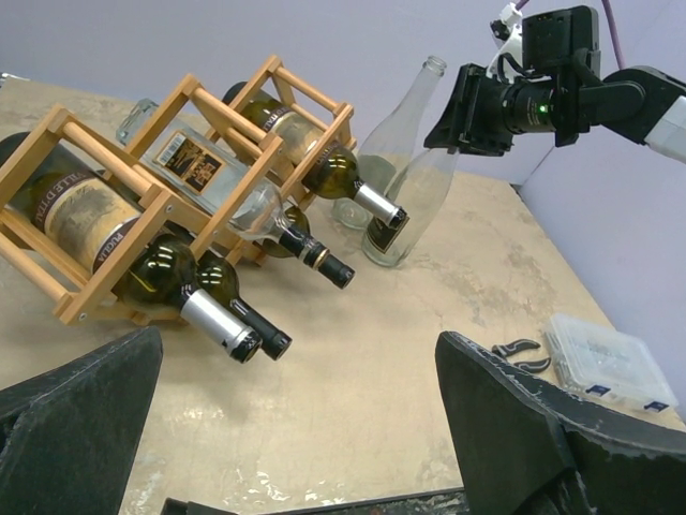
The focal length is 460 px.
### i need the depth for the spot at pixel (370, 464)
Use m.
The camera is separated from the spot at pixel (370, 464) by 0.528 m.

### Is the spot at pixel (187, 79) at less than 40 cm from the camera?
no

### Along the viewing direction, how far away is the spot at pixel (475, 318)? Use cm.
The camera sees the spot at pixel (475, 318) at a depth of 78.3 cm.

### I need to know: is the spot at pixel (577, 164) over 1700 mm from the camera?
no

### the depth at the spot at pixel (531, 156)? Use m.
From the lens, the spot at pixel (531, 156) is about 1.188 m away.

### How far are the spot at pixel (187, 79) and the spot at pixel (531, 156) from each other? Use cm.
A straight line from the spot at pixel (187, 79) to the spot at pixel (531, 156) would be 96.0 cm long.

